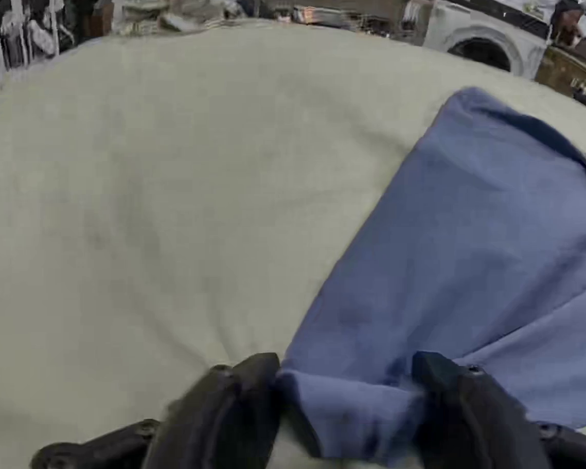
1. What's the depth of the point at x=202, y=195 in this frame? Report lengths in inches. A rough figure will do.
approximately 7 inches
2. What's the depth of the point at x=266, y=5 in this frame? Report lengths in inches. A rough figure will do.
approximately 50 inches
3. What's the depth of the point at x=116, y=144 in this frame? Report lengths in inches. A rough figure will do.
approximately 8 inches
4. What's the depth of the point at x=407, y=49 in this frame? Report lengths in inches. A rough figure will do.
approximately 23 inches
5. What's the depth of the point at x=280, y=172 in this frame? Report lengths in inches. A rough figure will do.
approximately 7 inches
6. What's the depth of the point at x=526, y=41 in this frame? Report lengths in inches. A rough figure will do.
approximately 33 inches
